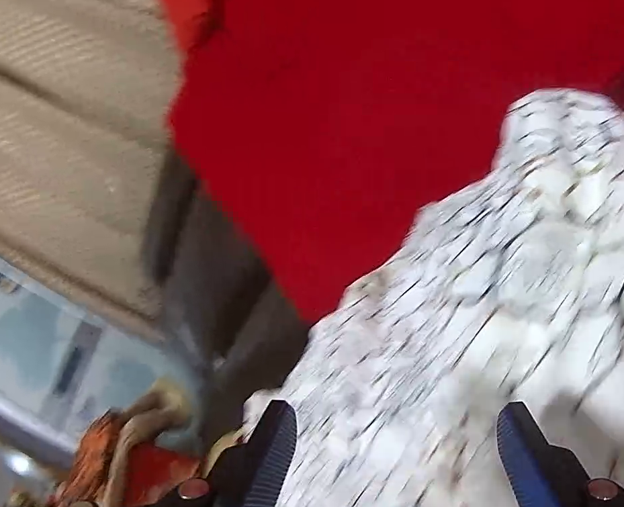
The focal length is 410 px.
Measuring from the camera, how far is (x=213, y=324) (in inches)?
34.59

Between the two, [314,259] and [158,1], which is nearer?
[314,259]

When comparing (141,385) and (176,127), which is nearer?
(176,127)

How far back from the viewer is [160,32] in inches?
29.03

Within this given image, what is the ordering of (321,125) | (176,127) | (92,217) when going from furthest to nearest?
(92,217) → (176,127) → (321,125)

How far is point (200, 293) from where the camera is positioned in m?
0.851

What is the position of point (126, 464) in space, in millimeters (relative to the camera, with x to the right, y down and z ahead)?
(-406, 413, 718)

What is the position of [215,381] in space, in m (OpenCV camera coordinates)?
(-0.250, 0.309, 0.983)

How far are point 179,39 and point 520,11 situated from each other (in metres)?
0.559

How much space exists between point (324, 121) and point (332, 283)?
0.672 feet

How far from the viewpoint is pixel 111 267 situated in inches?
46.38

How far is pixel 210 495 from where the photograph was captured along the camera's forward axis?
73 mm

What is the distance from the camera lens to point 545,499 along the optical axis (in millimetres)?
65

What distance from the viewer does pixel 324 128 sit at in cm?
49.1

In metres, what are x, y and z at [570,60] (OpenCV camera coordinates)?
(0.218, -0.182, 0.289)

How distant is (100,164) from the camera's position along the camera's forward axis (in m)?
0.952

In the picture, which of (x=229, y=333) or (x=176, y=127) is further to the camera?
(x=229, y=333)

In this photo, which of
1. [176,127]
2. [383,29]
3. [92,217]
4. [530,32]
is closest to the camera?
[530,32]

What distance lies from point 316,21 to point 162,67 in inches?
18.79

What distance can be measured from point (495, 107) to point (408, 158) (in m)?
0.111

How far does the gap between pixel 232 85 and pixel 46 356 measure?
1.057m

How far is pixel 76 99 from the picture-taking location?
2.764 feet

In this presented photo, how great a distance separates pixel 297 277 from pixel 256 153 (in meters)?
0.183
